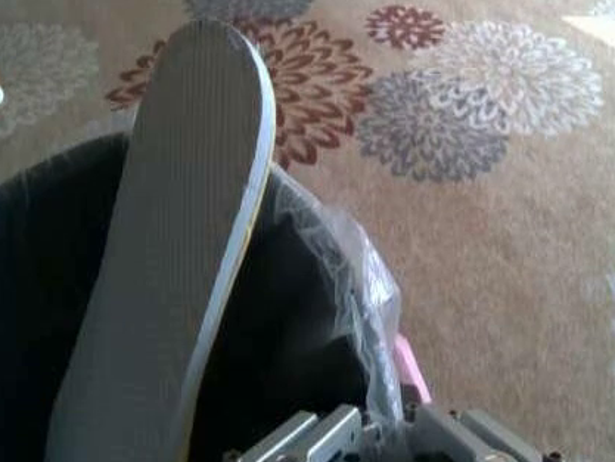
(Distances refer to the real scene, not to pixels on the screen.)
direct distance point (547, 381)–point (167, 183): 575mm
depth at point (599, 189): 826mm
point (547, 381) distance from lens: 601mm
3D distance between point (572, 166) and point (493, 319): 363mm
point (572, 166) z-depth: 871mm
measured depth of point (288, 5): 1358mm
